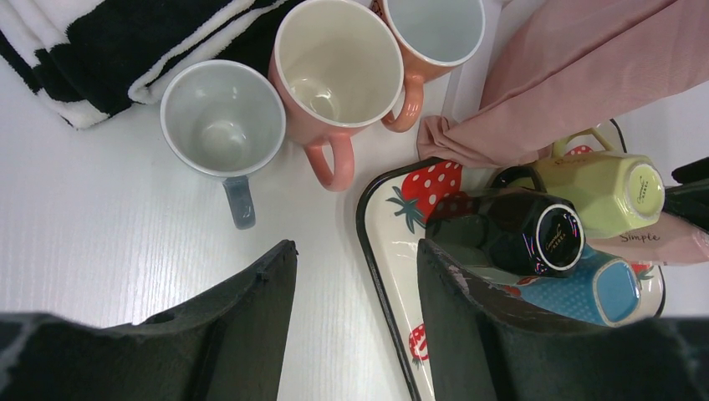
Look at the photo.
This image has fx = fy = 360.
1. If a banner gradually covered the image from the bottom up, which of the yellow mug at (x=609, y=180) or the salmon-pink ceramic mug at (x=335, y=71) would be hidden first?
the yellow mug
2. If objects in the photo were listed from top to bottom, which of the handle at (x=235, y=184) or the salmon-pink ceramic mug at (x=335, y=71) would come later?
the handle
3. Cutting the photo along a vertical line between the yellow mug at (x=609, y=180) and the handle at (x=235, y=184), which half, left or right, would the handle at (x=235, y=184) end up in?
left
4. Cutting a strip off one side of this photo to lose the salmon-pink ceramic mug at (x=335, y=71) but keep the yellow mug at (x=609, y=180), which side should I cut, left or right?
left
